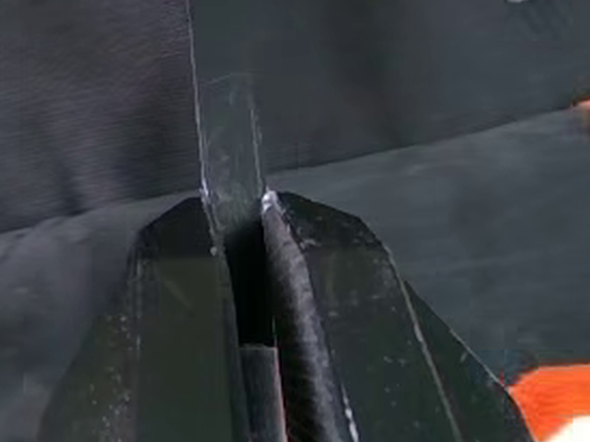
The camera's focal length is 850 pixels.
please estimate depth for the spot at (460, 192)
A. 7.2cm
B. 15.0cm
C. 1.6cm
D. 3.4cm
B. 15.0cm
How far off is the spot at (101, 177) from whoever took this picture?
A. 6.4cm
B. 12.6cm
B. 12.6cm
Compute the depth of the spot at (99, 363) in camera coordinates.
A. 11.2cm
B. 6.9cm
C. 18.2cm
B. 6.9cm
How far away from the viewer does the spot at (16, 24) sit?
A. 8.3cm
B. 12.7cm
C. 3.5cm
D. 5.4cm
B. 12.7cm
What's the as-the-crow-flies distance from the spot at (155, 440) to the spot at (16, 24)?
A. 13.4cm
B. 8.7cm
B. 8.7cm
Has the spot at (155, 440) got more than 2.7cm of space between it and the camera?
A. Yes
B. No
A. Yes
